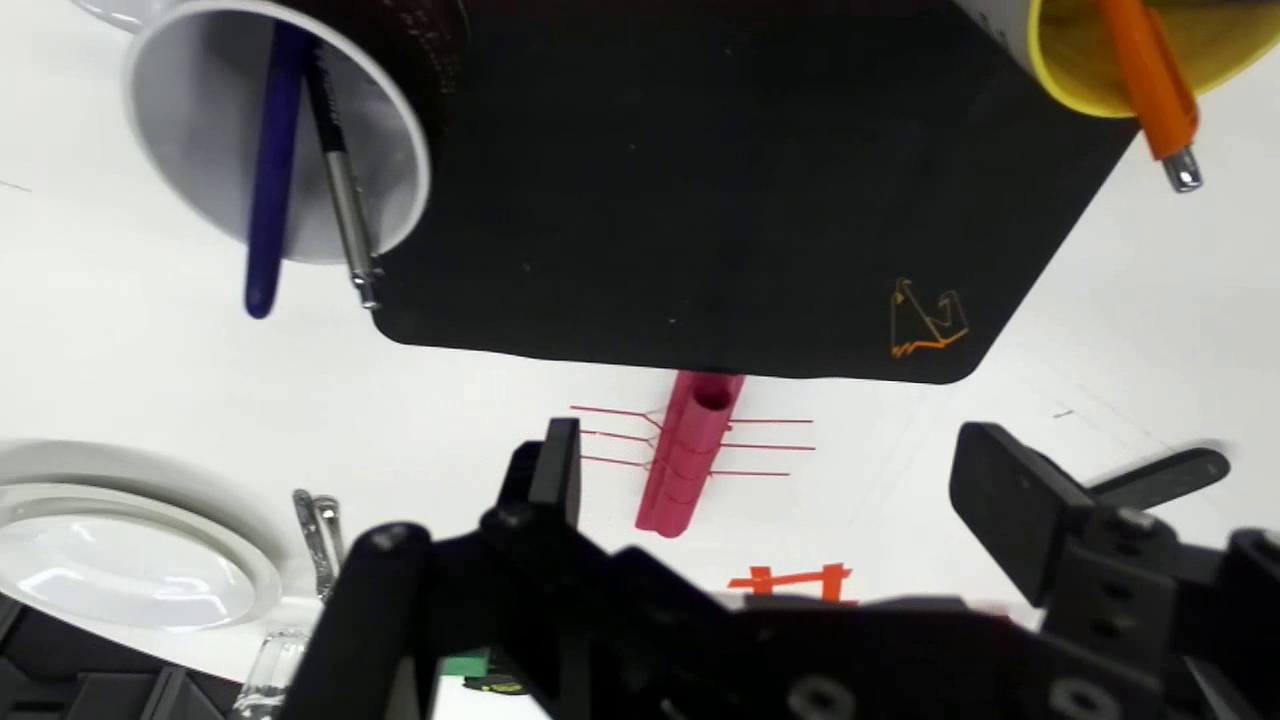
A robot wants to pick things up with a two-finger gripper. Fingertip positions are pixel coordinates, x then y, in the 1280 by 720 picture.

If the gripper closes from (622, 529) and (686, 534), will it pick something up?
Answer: No

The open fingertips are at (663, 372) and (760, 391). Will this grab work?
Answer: No

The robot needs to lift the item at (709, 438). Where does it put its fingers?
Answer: [[645, 461], [715, 468]]

